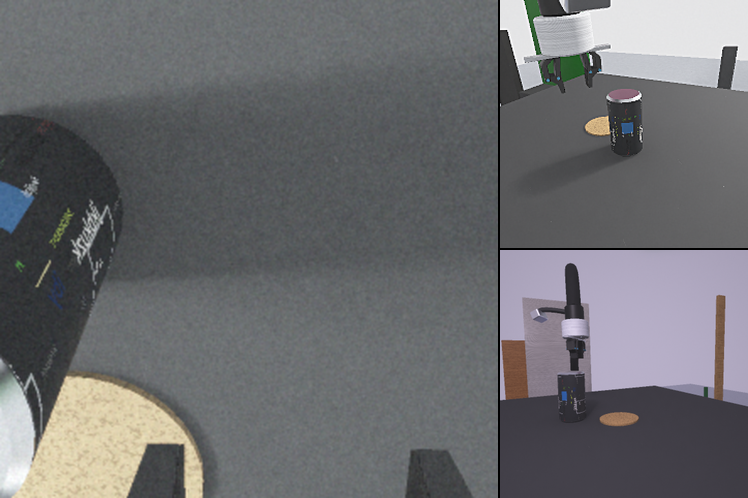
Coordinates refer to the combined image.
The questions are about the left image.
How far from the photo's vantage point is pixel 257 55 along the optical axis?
27.0 centimetres

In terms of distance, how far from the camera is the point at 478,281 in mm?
304

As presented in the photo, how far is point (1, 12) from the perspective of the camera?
0.267 metres

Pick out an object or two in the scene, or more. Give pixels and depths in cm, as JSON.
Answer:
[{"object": "coaster", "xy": [95, 456], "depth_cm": 34.2}]

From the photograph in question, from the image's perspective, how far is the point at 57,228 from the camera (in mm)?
233

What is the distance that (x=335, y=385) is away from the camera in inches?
12.87
